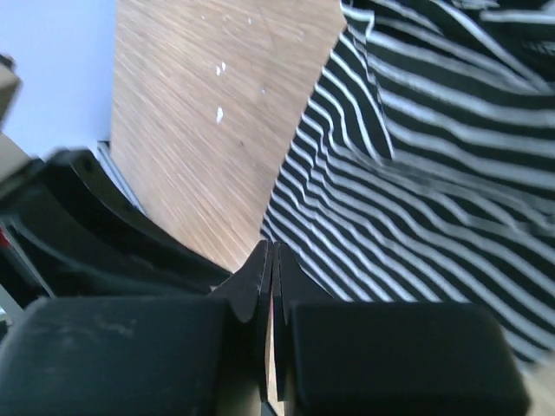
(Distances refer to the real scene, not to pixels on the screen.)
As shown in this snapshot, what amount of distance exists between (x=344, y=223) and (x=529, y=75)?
111 millimetres

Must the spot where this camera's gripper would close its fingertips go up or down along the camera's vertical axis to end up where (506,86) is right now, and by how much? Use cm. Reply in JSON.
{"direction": "up", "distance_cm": 6.6}

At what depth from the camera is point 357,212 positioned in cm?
19.4

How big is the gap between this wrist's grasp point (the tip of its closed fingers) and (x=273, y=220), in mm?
97

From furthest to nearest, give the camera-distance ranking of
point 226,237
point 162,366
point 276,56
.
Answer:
point 226,237, point 276,56, point 162,366

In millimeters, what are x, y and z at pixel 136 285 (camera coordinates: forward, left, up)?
(178, 75, -41)

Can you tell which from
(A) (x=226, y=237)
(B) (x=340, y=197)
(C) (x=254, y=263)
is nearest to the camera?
(C) (x=254, y=263)

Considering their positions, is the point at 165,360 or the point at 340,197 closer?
the point at 165,360

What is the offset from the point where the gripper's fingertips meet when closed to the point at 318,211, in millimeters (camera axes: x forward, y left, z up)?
(65, -28, 16)

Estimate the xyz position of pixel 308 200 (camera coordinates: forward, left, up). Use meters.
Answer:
(0.219, -0.019, 0.005)

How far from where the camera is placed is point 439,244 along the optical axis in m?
0.166

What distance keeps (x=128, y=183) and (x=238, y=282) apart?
0.550 m

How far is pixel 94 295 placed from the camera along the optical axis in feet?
0.593

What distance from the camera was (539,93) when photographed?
126 mm

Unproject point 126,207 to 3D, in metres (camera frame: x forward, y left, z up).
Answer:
(0.199, 0.090, 0.000)

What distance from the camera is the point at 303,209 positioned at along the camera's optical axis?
8.79 inches

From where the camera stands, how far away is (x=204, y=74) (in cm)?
34.5

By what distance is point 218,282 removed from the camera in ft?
0.685

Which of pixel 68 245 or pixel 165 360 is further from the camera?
pixel 68 245

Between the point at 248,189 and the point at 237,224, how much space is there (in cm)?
4.3

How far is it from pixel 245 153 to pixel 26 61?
1.598ft

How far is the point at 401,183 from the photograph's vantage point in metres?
0.165

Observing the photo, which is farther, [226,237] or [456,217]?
[226,237]

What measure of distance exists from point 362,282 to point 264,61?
18.6cm

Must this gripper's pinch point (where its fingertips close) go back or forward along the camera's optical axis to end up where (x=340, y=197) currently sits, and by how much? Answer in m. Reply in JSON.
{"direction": "forward", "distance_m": 0.050}

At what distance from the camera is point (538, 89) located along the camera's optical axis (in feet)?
0.413

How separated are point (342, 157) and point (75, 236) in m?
0.141
